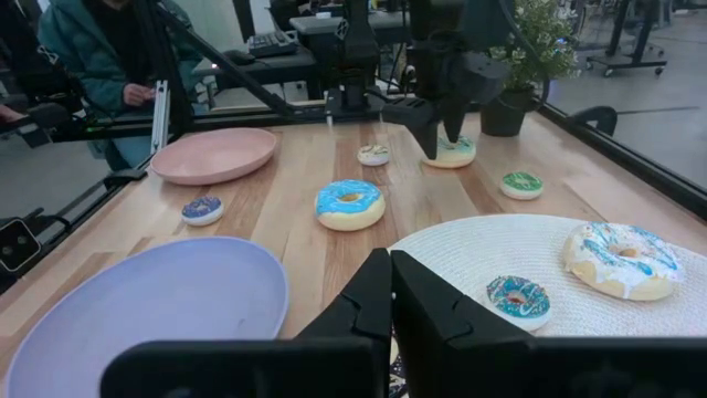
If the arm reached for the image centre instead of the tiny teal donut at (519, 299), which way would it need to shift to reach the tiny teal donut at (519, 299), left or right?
Right.
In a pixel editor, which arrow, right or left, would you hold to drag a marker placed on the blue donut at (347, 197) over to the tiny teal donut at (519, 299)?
Right.
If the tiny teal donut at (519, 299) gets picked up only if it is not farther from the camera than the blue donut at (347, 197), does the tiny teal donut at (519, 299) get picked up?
Yes.
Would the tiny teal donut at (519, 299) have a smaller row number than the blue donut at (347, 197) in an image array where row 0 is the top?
No.
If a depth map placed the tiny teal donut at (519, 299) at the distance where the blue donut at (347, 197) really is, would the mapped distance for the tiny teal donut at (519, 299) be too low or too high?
Too high.
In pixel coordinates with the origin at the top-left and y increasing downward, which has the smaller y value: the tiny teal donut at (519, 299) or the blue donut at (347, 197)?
The blue donut.
